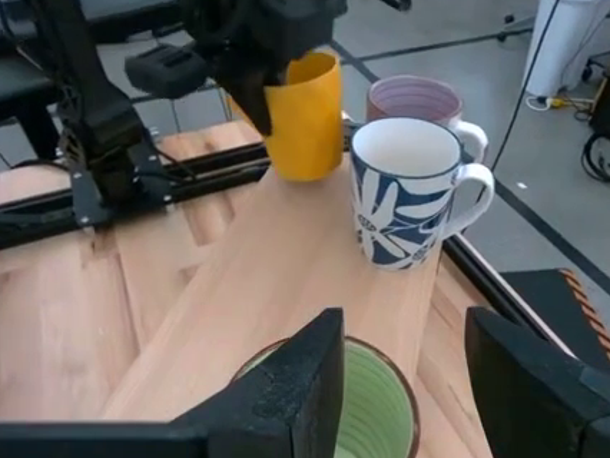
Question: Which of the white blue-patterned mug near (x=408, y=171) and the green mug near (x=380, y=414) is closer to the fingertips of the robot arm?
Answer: green mug

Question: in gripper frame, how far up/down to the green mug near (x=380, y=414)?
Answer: down: 0.106 m

